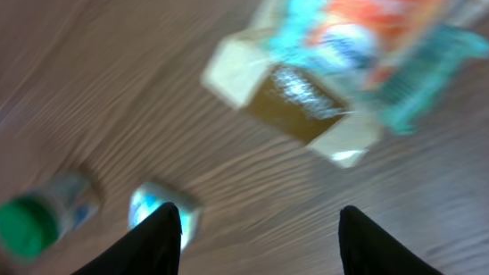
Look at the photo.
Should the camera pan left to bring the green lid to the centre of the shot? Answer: Yes
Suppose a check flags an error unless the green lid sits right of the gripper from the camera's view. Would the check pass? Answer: No
